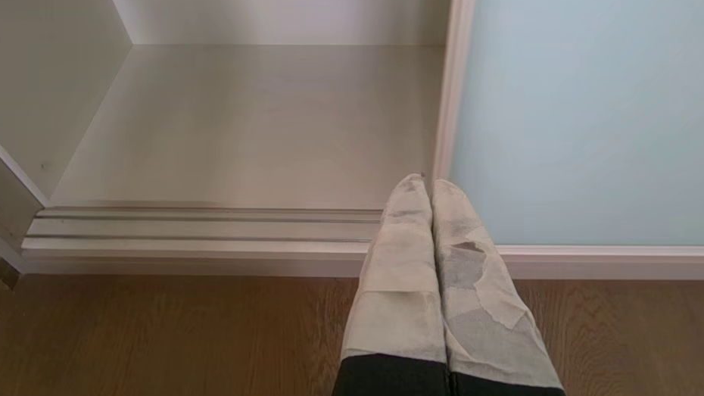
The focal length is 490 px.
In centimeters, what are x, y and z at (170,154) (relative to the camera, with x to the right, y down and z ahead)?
(-35.9, -8.5, 100.1)

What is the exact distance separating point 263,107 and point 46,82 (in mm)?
397

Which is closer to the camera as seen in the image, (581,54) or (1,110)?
(581,54)

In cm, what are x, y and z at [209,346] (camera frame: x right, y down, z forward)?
(-23.8, 24.9, 82.4)

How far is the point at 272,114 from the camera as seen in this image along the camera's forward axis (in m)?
1.064

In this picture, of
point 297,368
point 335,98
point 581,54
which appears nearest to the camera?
point 581,54

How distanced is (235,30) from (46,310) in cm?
72.5

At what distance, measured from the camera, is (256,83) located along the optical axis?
1130 millimetres

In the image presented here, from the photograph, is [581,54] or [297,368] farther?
[297,368]

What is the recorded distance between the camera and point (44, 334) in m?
0.847

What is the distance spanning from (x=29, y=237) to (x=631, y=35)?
3.217ft

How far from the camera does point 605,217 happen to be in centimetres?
77.7

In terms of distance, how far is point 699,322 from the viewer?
841mm

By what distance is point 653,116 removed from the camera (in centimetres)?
60.8

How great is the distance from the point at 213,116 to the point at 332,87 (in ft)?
0.873

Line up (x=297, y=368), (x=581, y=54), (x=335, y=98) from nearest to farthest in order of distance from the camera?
(x=581, y=54), (x=297, y=368), (x=335, y=98)

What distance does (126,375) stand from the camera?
799 millimetres

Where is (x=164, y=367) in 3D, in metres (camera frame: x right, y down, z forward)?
(-0.305, 0.278, 0.804)

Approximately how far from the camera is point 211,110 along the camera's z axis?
42.46 inches

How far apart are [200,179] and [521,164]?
598mm

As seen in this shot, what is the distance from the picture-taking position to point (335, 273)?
2.942ft

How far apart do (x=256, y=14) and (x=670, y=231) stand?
973 millimetres

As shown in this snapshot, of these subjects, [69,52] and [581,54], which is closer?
[581,54]
